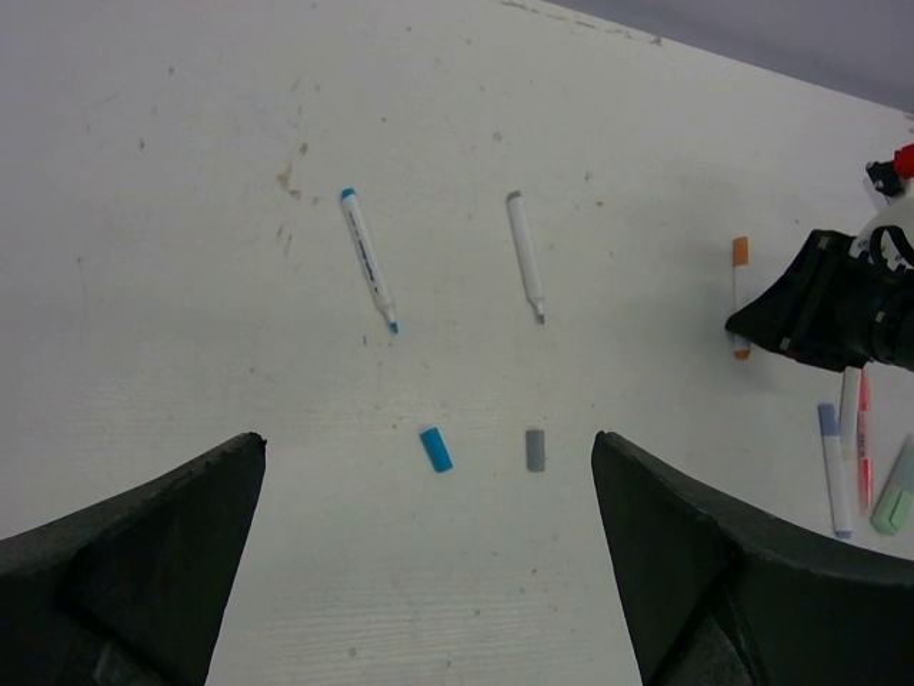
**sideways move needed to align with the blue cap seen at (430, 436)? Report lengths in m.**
left by 0.016 m

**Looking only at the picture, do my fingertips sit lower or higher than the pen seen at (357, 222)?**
lower

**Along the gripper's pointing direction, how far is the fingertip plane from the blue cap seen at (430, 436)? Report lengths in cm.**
about 13.3 cm

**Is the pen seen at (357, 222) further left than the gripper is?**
yes

